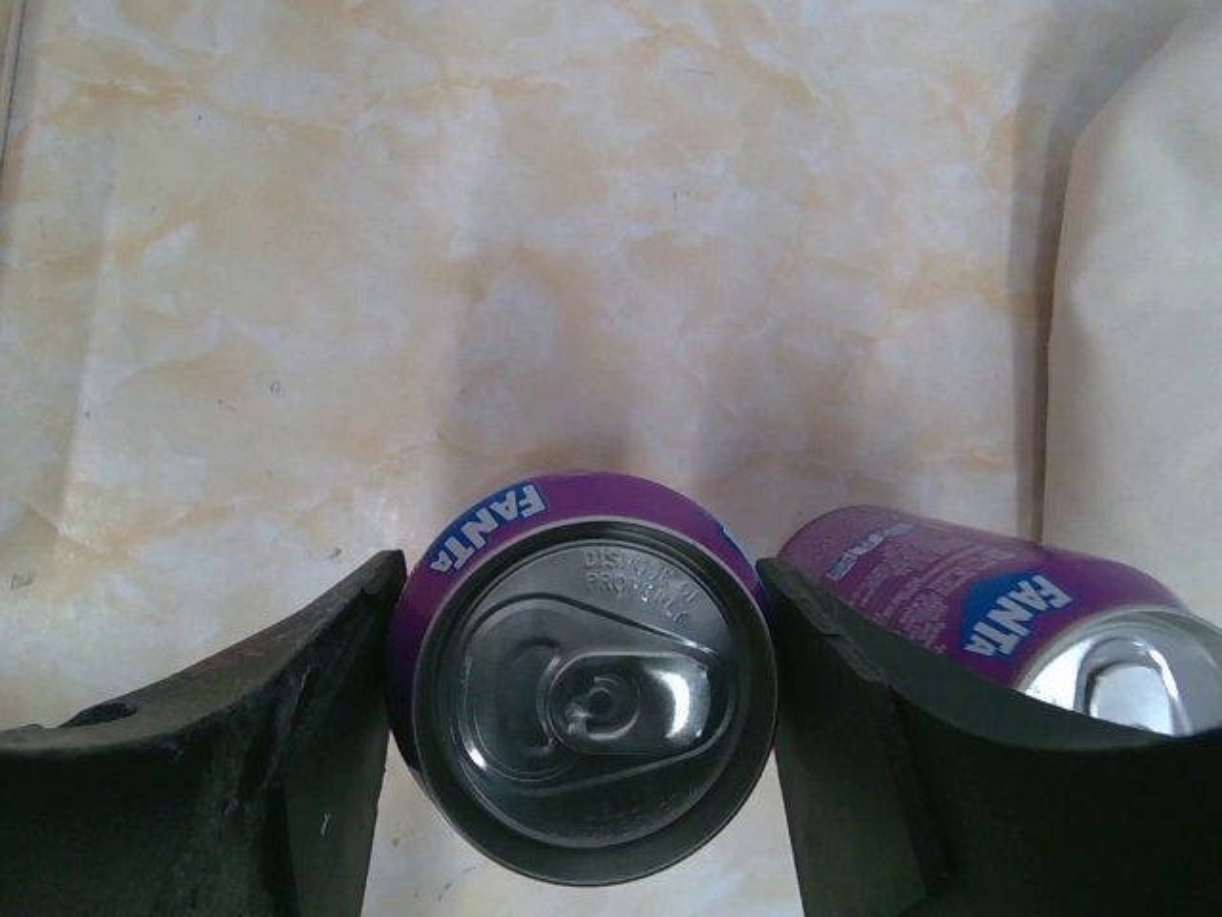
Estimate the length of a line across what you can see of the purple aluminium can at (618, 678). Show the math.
Physical size ~ 5.8 cm
Opposite edges: (390, 678), (776, 678)
Size in pixels = 776 - 390 = 386 px
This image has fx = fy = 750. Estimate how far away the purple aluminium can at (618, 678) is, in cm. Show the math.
Depth = focal length * physical size / size in pixels = 750 * 5.8 / 386 = 11.3 cm
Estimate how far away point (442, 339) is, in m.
0.220
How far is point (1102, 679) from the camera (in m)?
0.126
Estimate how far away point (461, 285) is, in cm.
22.0
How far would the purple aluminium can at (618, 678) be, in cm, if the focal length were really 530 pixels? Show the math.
Depth = focal length * physical size / size in pixels = 530 * 5.8 / 386 = 8.0 cm
